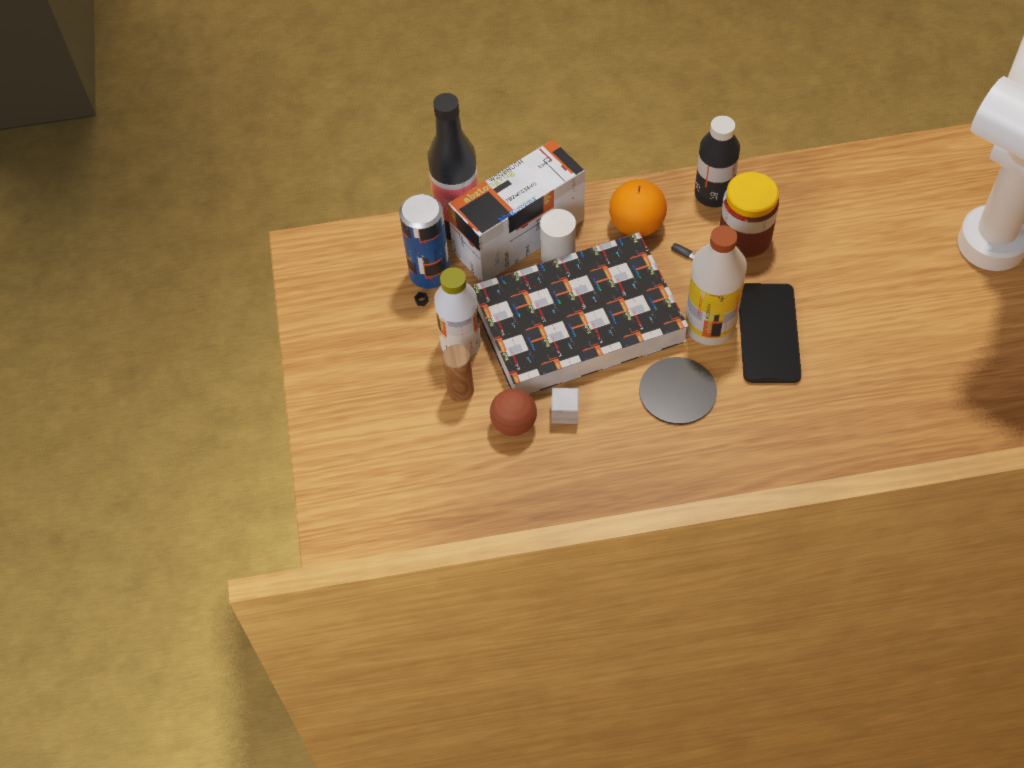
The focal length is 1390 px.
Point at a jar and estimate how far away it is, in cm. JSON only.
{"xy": [751, 211], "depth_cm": 172.0}
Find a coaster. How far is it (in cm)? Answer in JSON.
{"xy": [677, 390], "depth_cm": 169.7}
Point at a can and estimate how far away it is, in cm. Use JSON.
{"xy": [424, 240], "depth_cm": 170.2}
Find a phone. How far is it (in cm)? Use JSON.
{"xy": [769, 333], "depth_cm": 173.0}
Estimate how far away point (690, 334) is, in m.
1.739
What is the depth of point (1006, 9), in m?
3.077
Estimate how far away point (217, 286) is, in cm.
275.6
